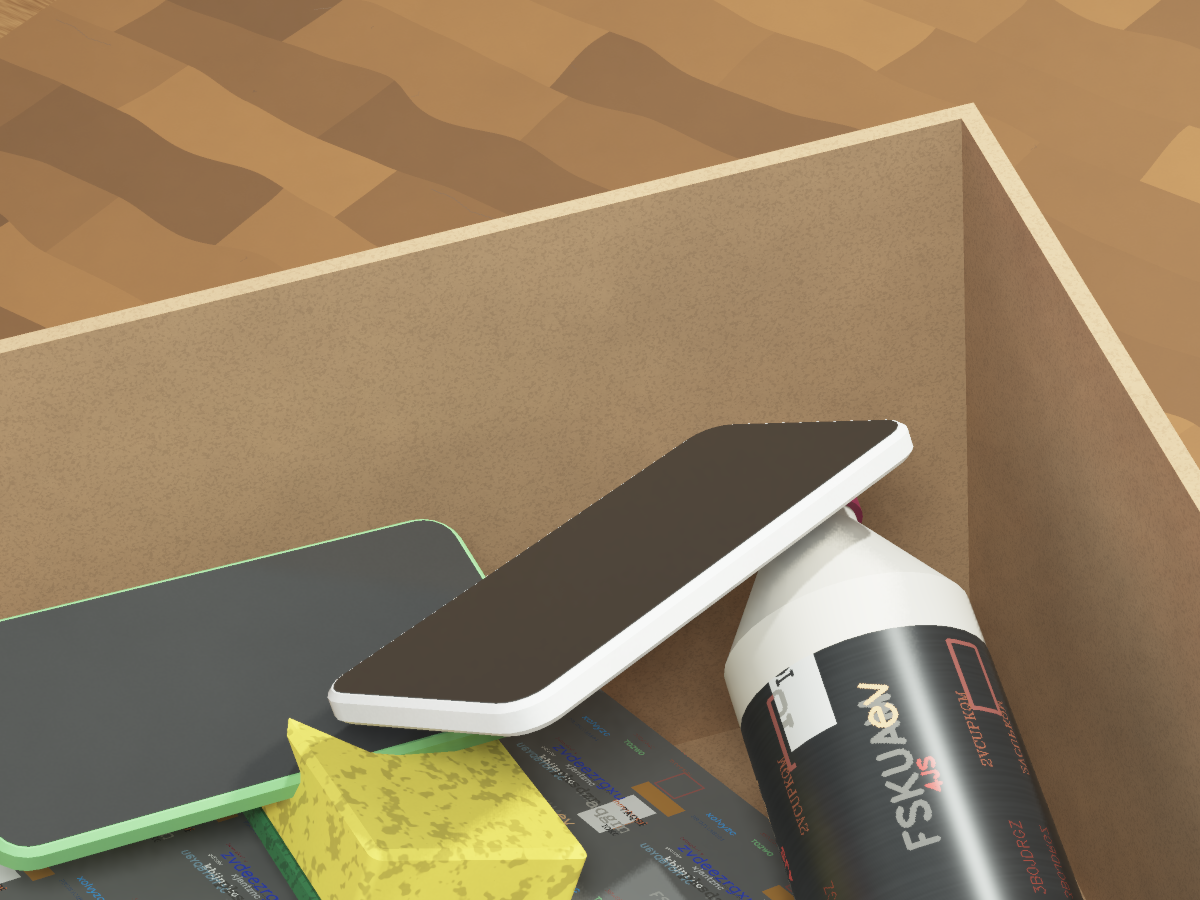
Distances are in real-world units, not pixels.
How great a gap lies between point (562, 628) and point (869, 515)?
209mm

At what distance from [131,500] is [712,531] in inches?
6.83

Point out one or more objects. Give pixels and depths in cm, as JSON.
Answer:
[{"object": "bottle", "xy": [885, 731], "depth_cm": 70.3}]

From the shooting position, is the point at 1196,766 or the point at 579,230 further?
the point at 579,230

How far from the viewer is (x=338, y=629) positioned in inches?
29.33

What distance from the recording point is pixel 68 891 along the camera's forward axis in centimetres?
71.7

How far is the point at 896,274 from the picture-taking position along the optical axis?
0.81 m

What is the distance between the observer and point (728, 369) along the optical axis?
0.82m

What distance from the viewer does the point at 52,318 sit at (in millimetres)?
1101

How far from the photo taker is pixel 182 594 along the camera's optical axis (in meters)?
0.74

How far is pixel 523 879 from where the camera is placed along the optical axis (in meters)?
0.70

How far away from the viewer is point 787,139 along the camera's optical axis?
44.71 inches

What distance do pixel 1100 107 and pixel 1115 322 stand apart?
126 millimetres

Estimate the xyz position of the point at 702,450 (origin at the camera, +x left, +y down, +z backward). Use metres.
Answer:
(-0.027, 0.000, -0.772)

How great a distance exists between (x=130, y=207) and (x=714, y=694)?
0.37 meters

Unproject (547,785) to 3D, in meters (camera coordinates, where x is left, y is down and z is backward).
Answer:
(0.014, 0.090, -0.787)

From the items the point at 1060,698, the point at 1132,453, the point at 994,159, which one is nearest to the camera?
the point at 1132,453

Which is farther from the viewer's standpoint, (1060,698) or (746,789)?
(746,789)
